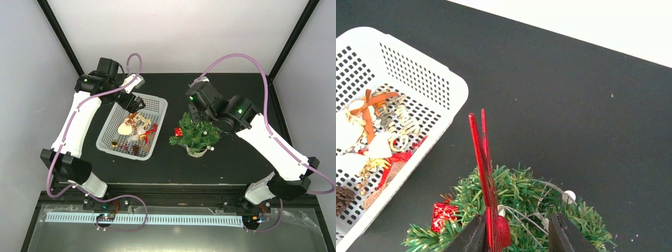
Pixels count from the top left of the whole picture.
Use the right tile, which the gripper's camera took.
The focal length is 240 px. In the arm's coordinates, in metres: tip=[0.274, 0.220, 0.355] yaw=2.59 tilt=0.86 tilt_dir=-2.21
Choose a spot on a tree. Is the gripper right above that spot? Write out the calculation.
Tree: at (521, 197)
Spot straight below the gripper: (498, 239)
Offset right in the picture ≈ 0.015 m
Offset up in the picture ≈ 0.031 m
Picture right, in the arm's axes = (cos(yaw), sin(yaw)) = (cos(2.59), sin(2.59)) = (-0.852, 0.524)
Picture up, in the arm's axes = (-sin(yaw), cos(yaw)) = (-0.524, -0.852)
Move = offset right × picture right + offset up × picture up = 0.015 × (-0.852, 0.524) + 0.031 × (-0.524, -0.852) = (-0.029, -0.019) m
New position = tip + move = (0.274, 0.220) + (-0.029, -0.019) = (0.245, 0.201) m
Length of the move = √((-0.029)² + (-0.019)²) = 0.035 m
Lined up (within 0.02 m)? 0.035 ≥ 0.02, so no
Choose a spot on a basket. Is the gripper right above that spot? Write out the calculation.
Basket: at (452, 90)
Spot straight below the gripper: (498, 239)
Offset right in the picture ≈ -0.091 m
Offset up in the picture ≈ 0.249 m
Picture right, in the arm's axes = (cos(yaw), sin(yaw)) = (cos(2.59), sin(2.59)) = (-0.852, 0.524)
Picture up, in the arm's axes = (-sin(yaw), cos(yaw)) = (-0.524, -0.852)
Move = offset right × picture right + offset up × picture up = -0.091 × (-0.852, 0.524) + 0.249 × (-0.524, -0.852) = (-0.053, -0.260) m
New position = tip + move = (0.274, 0.220) + (-0.053, -0.260) = (0.221, -0.040) m
Length of the move = √((-0.053)² + (-0.260)²) = 0.265 m
Lined up (within 0.02 m)? 0.265 ≥ 0.02, so no
